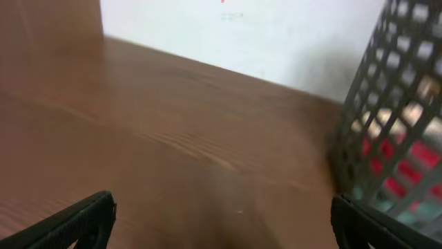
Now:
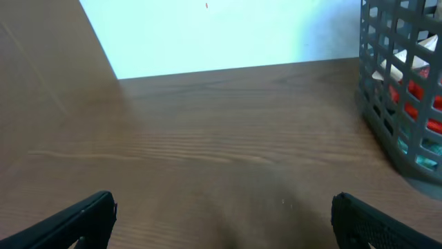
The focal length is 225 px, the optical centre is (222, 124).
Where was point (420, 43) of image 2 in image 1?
[403, 112]
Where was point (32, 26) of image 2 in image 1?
out of view
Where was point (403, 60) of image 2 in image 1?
[384, 121]
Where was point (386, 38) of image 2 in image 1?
[374, 96]
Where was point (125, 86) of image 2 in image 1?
[111, 46]
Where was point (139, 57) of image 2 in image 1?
[136, 22]
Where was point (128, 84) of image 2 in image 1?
[114, 44]
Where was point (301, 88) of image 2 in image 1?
[282, 111]
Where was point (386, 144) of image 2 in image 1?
[342, 186]
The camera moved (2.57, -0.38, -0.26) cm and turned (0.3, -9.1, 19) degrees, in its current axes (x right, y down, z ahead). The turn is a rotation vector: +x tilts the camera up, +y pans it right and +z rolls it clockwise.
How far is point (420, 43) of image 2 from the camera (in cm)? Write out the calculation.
Match in image 1: (403, 112)
Lens distortion: small
With the camera's turn undone = (403, 112) rotated by (-0.3, 9.1, -19) degrees = (453, 38)
Shift in x = 453 - 420 = 33 px
Pixels from centre = 453 - 222 = 231 px
Depth = (focal length * move right - pixels from centre * move ahead) / shift = (225 * 2.57 - 231 * (-0.26)) / 33 = (578.25 - (-60.06)) / 33 = 638.31 / 33 = 19.3 cm
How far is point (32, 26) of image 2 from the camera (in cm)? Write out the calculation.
Match in image 1: out of view, so can't triangulate
Estimated depth ~ 48.7 cm
